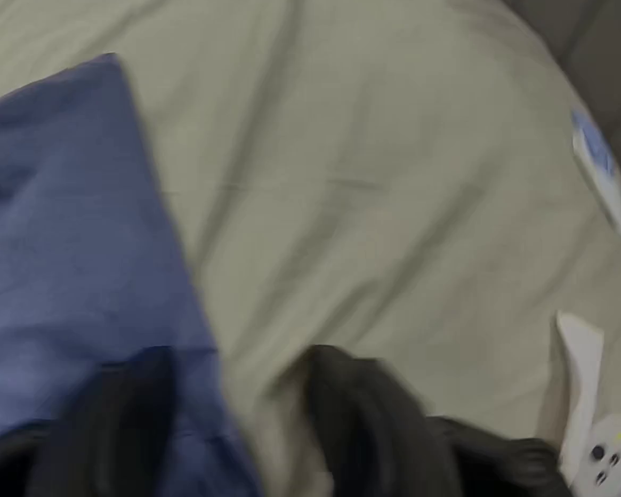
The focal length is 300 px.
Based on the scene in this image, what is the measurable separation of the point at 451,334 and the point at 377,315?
0.041m

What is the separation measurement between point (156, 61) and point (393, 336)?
0.612 ft

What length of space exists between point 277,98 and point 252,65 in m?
0.030

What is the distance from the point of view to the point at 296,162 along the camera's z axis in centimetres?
13.5

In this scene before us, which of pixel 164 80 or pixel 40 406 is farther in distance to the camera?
pixel 164 80

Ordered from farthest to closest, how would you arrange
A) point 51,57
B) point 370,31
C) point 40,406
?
point 370,31 → point 51,57 → point 40,406

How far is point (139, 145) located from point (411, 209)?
132mm

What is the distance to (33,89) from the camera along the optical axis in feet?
0.304

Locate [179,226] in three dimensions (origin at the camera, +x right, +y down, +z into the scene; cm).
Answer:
(-5.1, -0.8, 11.0)

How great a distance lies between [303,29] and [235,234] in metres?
0.163

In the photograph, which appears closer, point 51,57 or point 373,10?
point 51,57

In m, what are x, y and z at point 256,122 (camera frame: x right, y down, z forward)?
(-0.025, -0.061, 0.136)

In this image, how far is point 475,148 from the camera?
0.180 meters

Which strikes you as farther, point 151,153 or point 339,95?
point 339,95

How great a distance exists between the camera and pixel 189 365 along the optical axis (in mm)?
93

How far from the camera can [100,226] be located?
0.317ft

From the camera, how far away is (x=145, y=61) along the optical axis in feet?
0.434

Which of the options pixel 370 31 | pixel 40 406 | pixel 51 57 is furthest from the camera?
pixel 370 31

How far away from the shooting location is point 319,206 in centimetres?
13.1

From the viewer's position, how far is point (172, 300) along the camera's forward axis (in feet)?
0.325

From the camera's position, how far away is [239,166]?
12.6 cm

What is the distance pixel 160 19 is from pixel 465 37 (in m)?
0.309

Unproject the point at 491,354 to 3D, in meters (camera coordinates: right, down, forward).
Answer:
(0.095, 0.054, 0.135)
